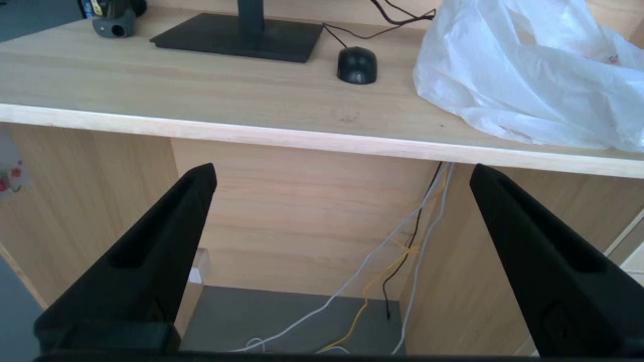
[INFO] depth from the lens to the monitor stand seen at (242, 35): 48.5 centimeters
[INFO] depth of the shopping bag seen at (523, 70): 28.5 centimeters
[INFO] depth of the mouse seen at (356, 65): 39.3 centimeters
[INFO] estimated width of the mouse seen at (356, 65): 4.8 centimeters
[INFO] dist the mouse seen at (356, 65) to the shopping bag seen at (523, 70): 17.8 centimeters
